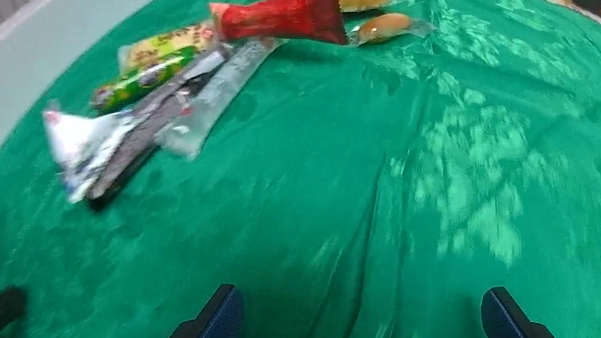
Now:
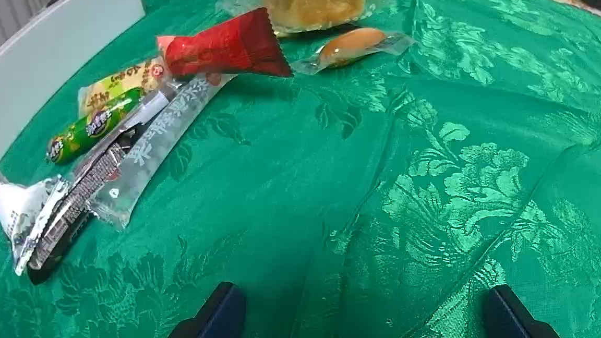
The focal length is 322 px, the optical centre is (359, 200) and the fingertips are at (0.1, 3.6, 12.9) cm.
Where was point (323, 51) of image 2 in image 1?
[361, 29]
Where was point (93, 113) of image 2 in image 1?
[144, 66]
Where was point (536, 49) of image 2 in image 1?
[533, 42]
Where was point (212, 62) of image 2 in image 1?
[274, 27]
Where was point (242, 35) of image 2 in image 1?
[310, 6]
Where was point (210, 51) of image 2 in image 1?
[275, 17]
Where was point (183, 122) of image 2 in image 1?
[243, 76]
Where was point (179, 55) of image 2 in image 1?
[239, 19]
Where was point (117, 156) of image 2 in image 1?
[184, 98]
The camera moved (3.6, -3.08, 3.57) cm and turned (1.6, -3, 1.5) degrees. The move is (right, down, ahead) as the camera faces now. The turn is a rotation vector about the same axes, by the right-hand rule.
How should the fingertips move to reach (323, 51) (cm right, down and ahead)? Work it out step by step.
In image 1: (361, 29)
Lens distortion: too large to triangulate
Depth ≈ 20.5 cm
Right of the camera ≈ -2.5 cm
Down from the camera ≈ -10.3 cm
Offset = (right, down, depth) - fingertips = (-2.5, -10.3, 20.5) - (0.1, 3.6, 12.9) = (-2.6, -13.9, 7.6) cm
Would closing now pinch that exact spot? no
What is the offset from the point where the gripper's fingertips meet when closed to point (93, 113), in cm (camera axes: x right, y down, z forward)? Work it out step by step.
In image 1: (144, 66)
Lens distortion: too large to triangulate
Depth ≈ 16.5 cm
Right of the camera ≈ -19.1 cm
Down from the camera ≈ -6.2 cm
Offset = (right, down, depth) - fingertips = (-19.1, -6.2, 16.5) - (0.1, 3.6, 12.9) = (-19.2, -9.8, 3.6) cm
Would closing now pinch that exact spot? no
